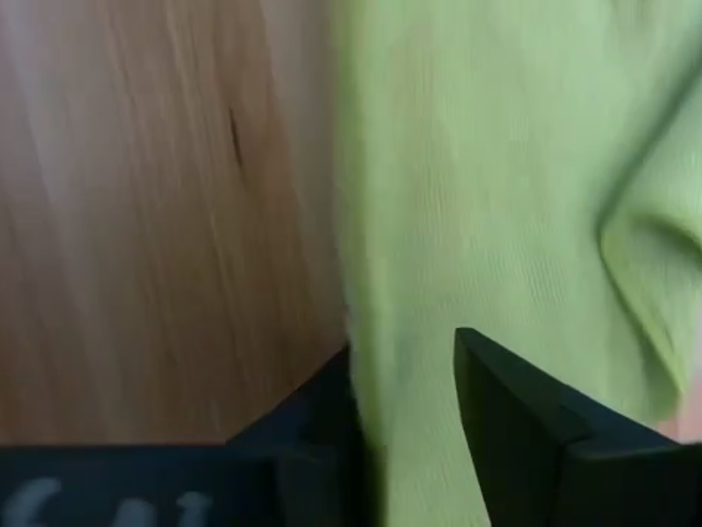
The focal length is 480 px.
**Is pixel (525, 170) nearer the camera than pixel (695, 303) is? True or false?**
True

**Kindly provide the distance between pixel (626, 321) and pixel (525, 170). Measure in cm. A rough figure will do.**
6 cm or so.

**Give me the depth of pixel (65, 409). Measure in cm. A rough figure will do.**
Maybe 8 cm.

